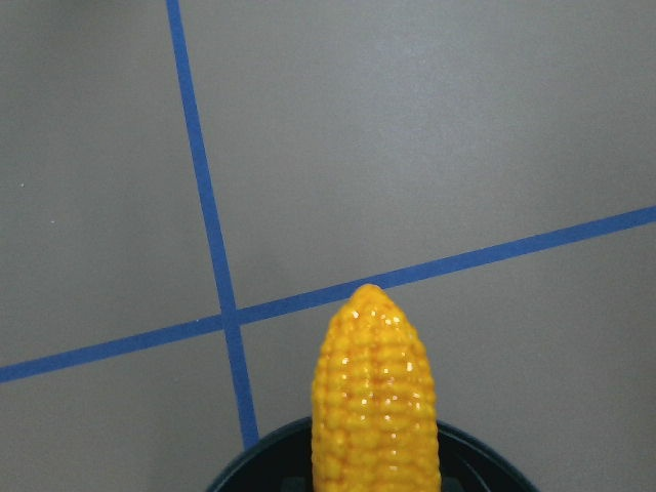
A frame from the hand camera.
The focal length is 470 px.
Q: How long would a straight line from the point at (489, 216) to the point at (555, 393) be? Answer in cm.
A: 11.3 centimetres
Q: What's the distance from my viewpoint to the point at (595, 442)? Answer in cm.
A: 26.7 centimetres
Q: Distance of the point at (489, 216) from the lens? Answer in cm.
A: 30.7 centimetres
